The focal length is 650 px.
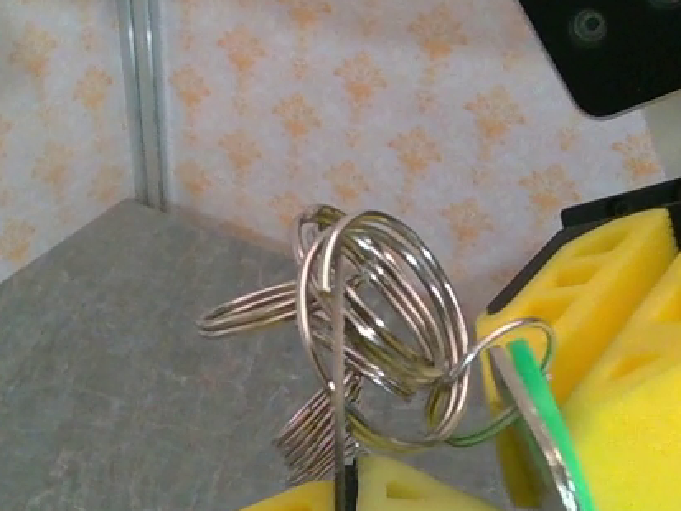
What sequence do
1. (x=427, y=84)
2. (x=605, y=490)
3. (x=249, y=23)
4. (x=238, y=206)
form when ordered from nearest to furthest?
(x=605, y=490), (x=427, y=84), (x=249, y=23), (x=238, y=206)

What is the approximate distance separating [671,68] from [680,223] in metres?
0.03

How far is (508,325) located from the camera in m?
0.10

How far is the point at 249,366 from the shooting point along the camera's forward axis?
2.057ft

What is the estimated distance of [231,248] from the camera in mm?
777

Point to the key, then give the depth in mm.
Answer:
(564, 460), 75 mm

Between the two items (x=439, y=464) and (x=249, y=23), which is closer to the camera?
(x=439, y=464)

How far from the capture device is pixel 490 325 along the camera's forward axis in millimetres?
113

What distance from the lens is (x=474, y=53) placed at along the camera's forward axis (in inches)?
23.99

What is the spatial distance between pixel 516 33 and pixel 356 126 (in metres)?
0.19

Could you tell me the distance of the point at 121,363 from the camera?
24.08 inches

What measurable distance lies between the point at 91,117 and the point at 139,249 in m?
0.16

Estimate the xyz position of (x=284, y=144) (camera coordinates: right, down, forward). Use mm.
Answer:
(-65, -129, 752)

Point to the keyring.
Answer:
[380, 305]

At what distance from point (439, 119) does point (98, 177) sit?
414mm

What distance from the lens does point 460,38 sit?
1.992 feet

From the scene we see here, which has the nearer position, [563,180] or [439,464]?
[439,464]

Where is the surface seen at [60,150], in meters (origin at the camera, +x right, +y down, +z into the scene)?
(-0.309, -0.115, 0.710)

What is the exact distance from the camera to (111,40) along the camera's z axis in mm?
724
